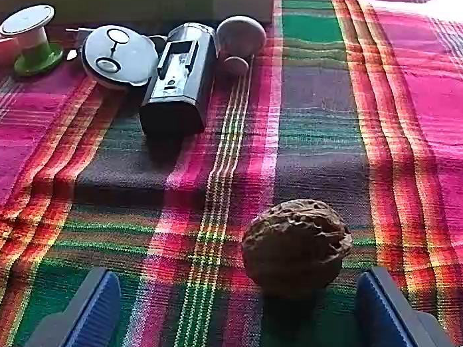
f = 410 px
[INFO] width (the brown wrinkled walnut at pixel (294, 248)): 3.0 cm
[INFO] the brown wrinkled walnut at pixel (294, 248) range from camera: 10.9 cm
